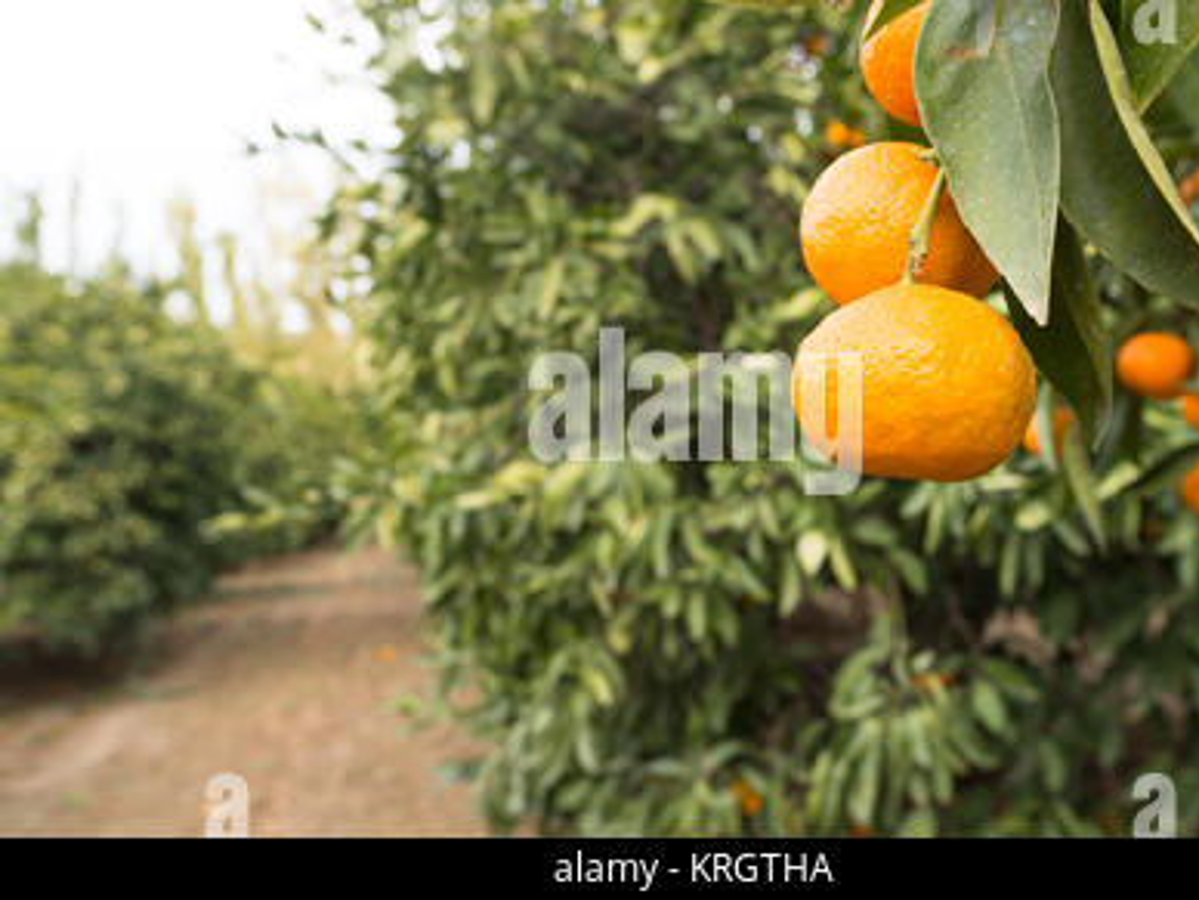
<question>The fruit stem, length end to end? In m, please. Digits only.</question>
<answer>0.031</answer>
<question>will need to grip the orange at [916, 385], how wide is it
In m, please. Digits only.</question>
<answer>0.065</answer>
